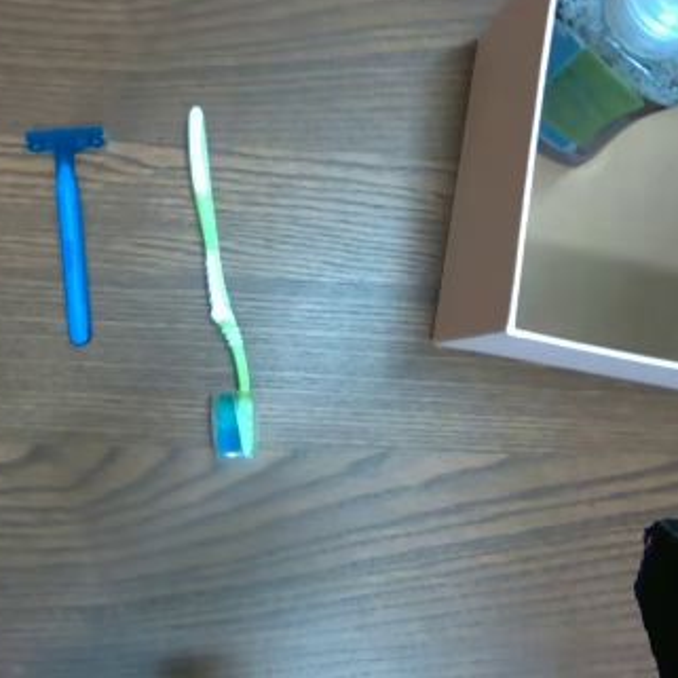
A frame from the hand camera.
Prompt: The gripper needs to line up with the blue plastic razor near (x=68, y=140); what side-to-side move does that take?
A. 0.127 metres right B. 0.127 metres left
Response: B. 0.127 metres left

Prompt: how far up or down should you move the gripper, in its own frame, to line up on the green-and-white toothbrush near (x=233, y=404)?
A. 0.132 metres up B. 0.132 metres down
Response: B. 0.132 metres down

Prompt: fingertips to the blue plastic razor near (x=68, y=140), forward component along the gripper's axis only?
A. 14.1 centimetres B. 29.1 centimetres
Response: B. 29.1 centimetres

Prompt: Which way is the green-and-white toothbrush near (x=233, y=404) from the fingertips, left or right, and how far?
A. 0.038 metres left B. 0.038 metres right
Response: A. 0.038 metres left

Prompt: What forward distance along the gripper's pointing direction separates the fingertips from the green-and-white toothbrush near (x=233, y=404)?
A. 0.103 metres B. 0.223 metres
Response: B. 0.223 metres

